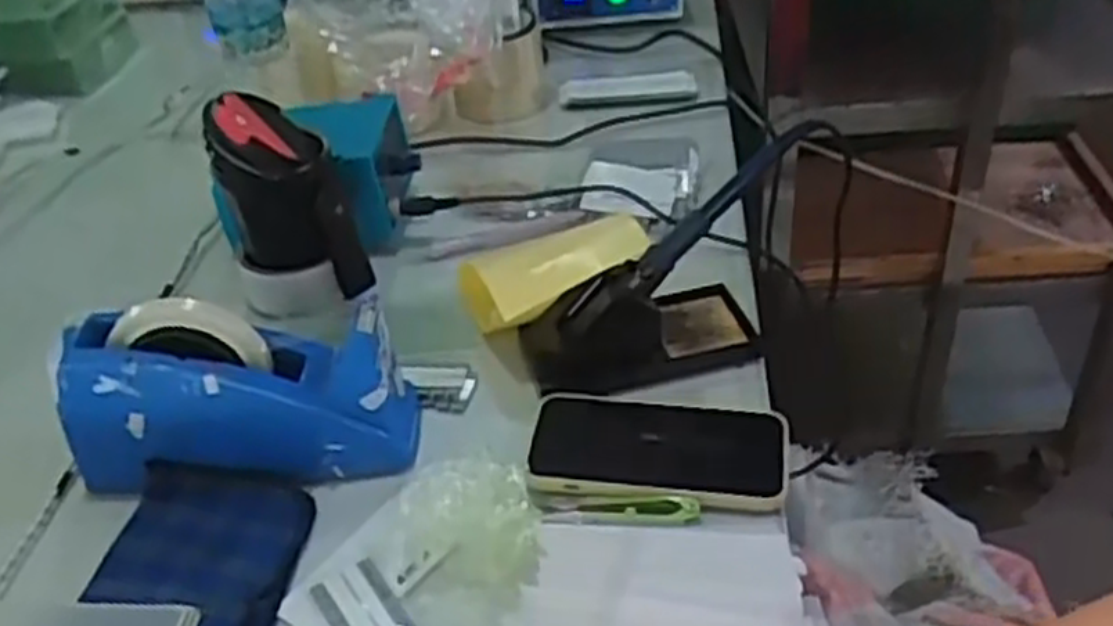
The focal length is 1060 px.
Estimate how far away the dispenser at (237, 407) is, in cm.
67.8
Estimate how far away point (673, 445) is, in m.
0.68
